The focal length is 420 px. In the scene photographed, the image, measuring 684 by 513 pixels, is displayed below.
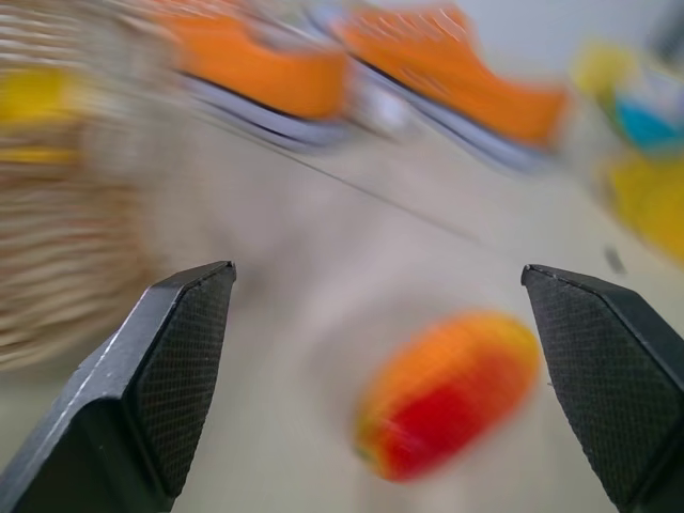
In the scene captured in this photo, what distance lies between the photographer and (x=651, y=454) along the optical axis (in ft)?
0.20

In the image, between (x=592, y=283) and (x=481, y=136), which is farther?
(x=481, y=136)

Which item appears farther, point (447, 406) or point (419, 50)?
point (419, 50)

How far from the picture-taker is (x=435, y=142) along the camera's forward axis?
1.262 feet

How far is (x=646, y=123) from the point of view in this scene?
1.047ft

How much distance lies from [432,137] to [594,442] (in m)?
0.34

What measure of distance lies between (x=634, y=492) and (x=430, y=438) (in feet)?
0.33

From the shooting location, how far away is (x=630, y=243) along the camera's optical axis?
0.35 metres

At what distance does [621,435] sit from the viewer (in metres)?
0.07

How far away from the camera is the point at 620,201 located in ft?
1.11

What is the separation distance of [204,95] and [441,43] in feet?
0.66

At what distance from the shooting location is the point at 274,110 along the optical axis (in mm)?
310

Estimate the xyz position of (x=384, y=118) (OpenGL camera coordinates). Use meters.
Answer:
(0.041, 0.121, -0.368)

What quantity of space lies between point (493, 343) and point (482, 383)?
0.74 inches

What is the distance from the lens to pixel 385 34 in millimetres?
366

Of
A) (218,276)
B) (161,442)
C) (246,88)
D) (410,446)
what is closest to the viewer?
(161,442)

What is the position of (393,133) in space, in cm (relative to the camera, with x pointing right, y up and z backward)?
(5.1, 11.0, -37.7)

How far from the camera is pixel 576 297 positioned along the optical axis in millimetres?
81

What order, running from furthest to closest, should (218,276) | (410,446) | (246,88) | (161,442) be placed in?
(246,88) → (410,446) → (218,276) → (161,442)

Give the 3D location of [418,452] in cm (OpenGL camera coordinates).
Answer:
(3.0, -7.3, -15.6)

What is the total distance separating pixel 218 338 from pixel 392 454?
95mm

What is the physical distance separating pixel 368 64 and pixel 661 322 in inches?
14.20

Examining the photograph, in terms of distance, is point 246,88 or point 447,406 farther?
point 246,88
